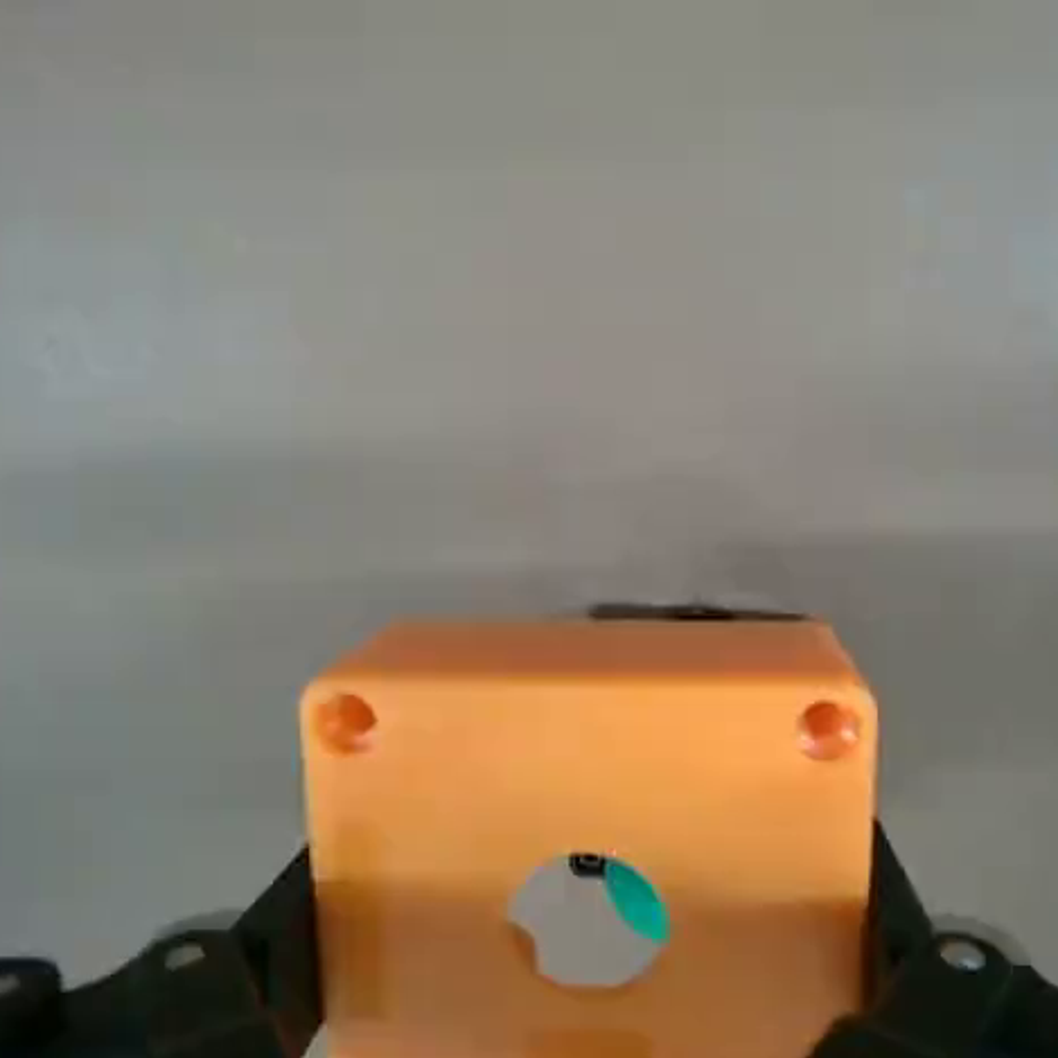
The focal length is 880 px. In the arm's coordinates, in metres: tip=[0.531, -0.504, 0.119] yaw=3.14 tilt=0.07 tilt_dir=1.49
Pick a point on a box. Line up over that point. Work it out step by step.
Box: pixel (583, 779)
Going straight down, the gripper lands at: (609, 837)
Offset right in the picture: about 0.000 m
Offset up in the picture: about 0.029 m
Picture right, in the arm's axes = (cos(yaw), sin(yaw)) = (cos(3.14), sin(3.14)) = (-1.000, 0.002)
Picture up, in the arm's axes = (-sin(yaw), cos(yaw)) = (-0.002, -1.000)
Move = offset right * picture right + offset up * picture up = 0.000 * (-1.000, 0.002) + 0.029 * (-0.002, -1.000) = (0.000, -0.029) m
New position = tip + move = (0.531, -0.504) + (0.000, -0.029) = (0.531, -0.533) m
Distance to move = sqrt(0.000^2 + (-0.029)^2) = 0.029 m
Lined up to begin with (within 0.02 m)? 0.029 >= 0.02, so no
